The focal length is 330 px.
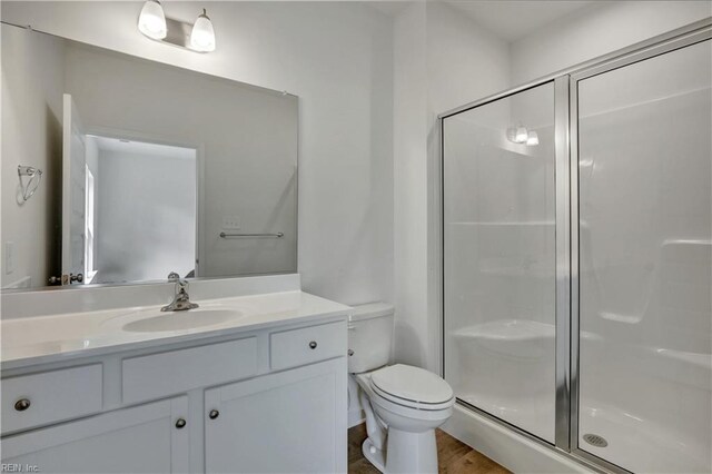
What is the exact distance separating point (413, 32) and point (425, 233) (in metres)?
1.26

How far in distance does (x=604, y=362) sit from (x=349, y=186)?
1715 mm

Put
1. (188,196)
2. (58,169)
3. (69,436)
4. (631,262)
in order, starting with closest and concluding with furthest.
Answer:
(69,436)
(58,169)
(188,196)
(631,262)

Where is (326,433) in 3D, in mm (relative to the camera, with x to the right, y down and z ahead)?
(-115, 766, 1295)

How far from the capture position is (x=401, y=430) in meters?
1.52

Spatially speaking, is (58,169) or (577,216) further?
(577,216)

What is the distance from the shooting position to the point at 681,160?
171 centimetres

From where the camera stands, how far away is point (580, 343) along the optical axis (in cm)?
163

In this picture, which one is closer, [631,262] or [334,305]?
[334,305]

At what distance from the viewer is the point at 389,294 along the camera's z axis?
218cm

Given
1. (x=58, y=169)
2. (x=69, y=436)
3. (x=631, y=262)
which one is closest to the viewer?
(x=69, y=436)

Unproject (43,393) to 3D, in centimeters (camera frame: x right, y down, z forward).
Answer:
(-78, 39, 83)

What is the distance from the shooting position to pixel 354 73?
2020 mm

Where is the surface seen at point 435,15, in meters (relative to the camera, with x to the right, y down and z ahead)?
(0.49, -1.38, 2.06)

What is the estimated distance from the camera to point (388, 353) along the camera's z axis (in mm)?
1928

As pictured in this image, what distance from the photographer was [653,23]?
191cm

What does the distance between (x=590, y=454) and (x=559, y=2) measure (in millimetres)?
2579

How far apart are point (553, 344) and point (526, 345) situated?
0.19 meters

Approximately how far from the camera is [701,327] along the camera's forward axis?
5.30 feet

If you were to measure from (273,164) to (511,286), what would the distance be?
1.52m

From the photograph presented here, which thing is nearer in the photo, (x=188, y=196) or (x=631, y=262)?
(x=188, y=196)

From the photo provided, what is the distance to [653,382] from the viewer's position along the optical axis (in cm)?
177

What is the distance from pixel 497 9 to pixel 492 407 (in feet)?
8.21
